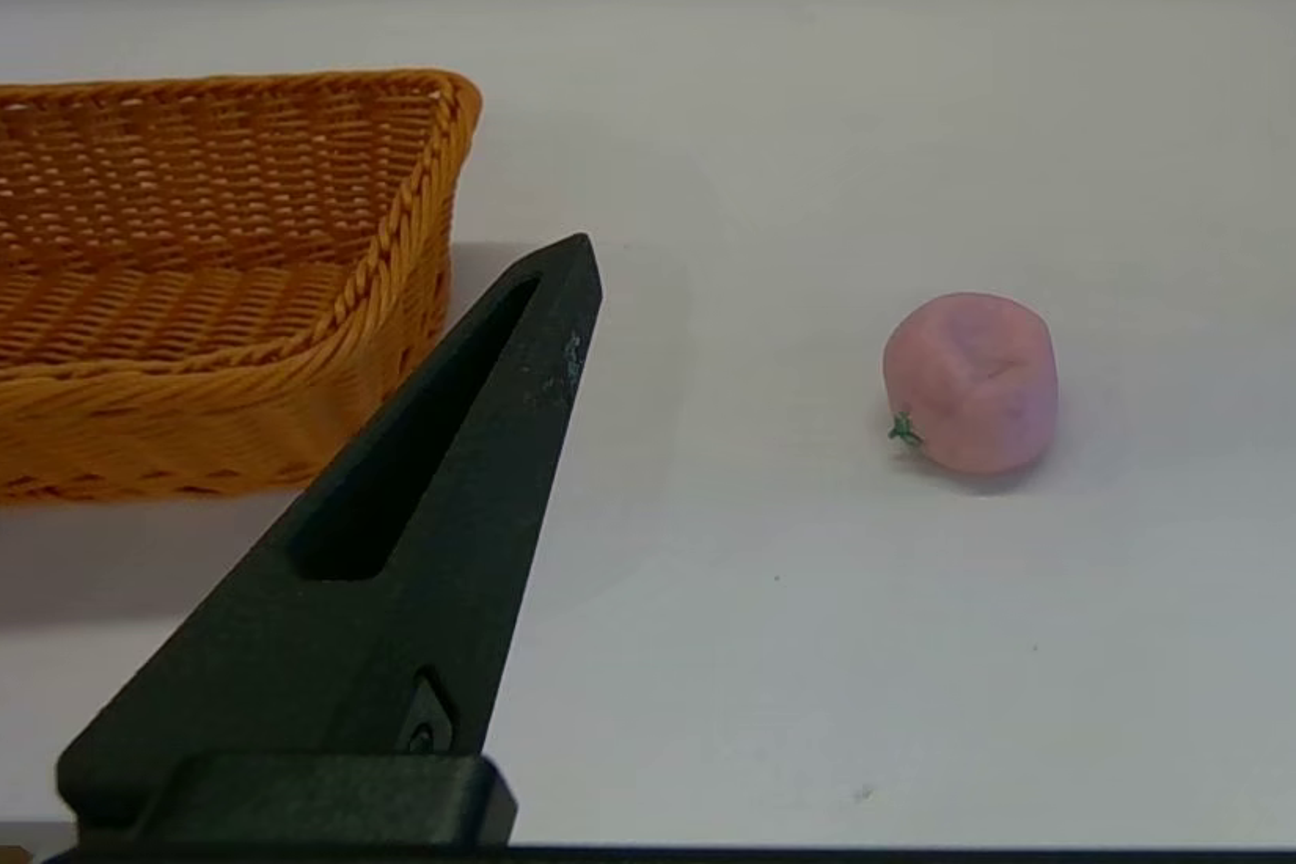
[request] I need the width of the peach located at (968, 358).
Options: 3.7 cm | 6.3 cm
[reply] 6.3 cm
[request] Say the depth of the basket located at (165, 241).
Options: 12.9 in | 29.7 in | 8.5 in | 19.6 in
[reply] 19.6 in
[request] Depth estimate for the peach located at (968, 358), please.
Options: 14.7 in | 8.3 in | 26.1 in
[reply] 14.7 in
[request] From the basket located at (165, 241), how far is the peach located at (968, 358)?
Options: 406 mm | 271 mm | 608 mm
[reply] 406 mm
